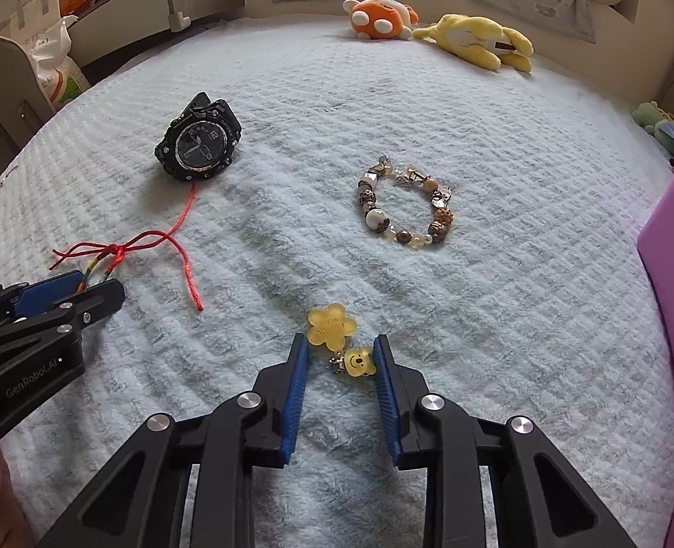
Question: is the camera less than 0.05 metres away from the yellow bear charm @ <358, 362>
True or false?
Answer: false

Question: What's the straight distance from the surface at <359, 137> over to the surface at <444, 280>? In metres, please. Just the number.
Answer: 0.138

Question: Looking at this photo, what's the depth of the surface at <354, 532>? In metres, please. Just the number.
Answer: 0.078

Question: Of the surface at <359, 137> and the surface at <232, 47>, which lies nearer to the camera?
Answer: surface at <359, 137>

